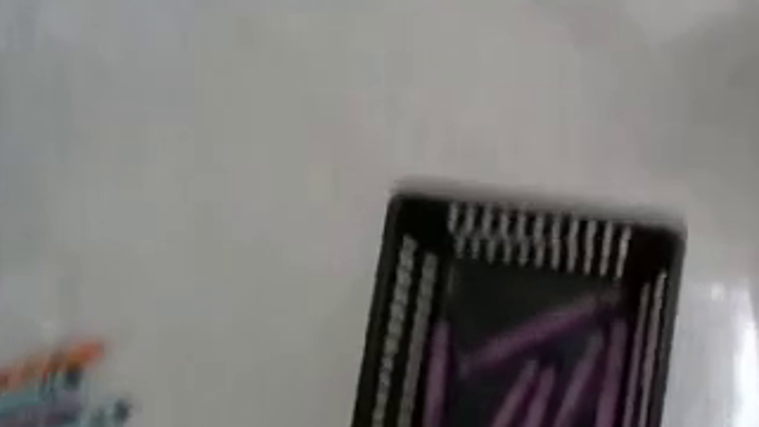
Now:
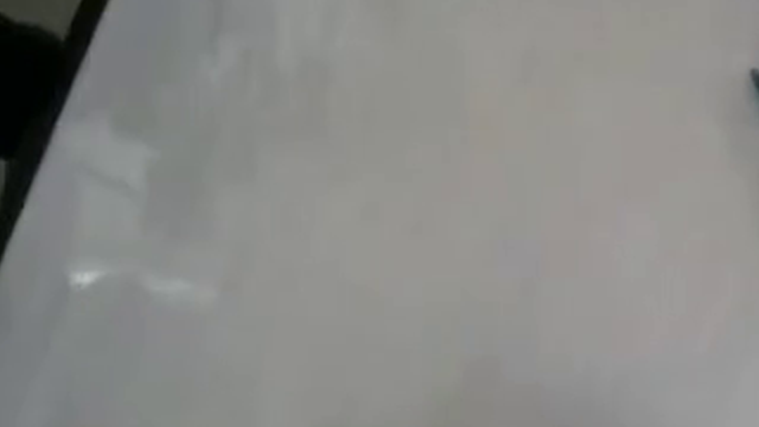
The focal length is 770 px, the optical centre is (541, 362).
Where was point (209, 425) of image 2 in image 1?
[87, 301]
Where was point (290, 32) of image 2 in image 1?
out of view
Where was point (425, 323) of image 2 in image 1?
[280, 135]
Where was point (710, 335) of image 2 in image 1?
[558, 67]
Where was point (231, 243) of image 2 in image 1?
[49, 114]
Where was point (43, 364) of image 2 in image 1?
out of view
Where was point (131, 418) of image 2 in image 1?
[0, 320]
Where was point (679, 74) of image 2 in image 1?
out of view
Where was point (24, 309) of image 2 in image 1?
out of view
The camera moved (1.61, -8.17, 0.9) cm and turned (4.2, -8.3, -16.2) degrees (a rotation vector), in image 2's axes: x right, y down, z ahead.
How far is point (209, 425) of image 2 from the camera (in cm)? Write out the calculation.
In image 1: (87, 301)
Lens distortion: small
Without the rotation = (87, 301) rotated by (-4.2, 8.3, 16.2) degrees = (252, 259)
Disparity in y = 259 - 425 = -166 px
Pixels from centre = 259 - 362 = -103 px
Depth = (focal length · move down - pixels from centre · move ahead) / disparity = (770 · (-8.17) - (-103) · 0.9) / (-166) = (-6290.9 - (-92.7)) / (-166) = -6198.2 / (-166) = 37.3 cm
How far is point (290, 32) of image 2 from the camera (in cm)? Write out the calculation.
In image 1: out of view, so can't triangulate
Estimated depth ≈ 40.6 cm
